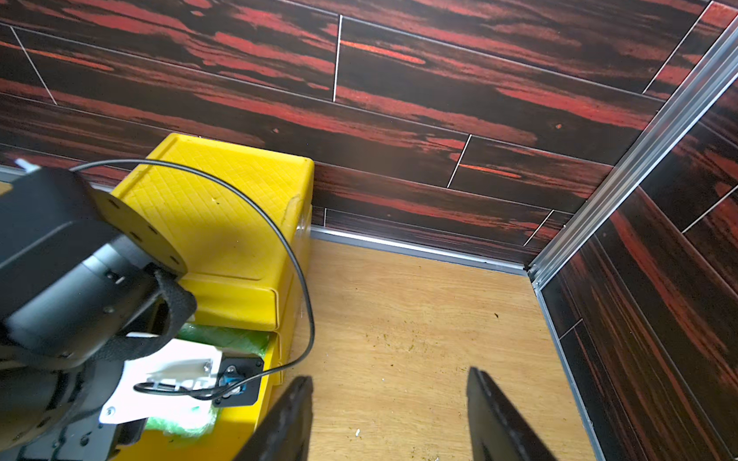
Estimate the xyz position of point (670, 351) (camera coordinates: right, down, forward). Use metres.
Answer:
(0.422, 0.158, 0.395)

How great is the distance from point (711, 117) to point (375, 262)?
55.5 cm

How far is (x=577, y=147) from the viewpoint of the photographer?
48.1cm

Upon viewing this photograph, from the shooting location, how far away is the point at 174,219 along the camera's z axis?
306 millimetres

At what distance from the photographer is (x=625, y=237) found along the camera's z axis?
0.49m

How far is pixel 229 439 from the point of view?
329mm

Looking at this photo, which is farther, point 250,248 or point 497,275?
point 497,275

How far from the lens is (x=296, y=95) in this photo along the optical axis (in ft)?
1.51

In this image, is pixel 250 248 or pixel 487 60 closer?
pixel 250 248

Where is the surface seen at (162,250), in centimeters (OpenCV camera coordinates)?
(-11.8, 1.0, 17.6)

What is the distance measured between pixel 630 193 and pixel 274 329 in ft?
1.98

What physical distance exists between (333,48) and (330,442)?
49.5 cm

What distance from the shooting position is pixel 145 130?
0.54 m

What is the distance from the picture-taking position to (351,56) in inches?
16.28

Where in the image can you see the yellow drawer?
(230, 197)

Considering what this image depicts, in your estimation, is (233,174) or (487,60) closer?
(233,174)

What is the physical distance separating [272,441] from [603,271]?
637 millimetres

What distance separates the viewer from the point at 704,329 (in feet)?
1.18
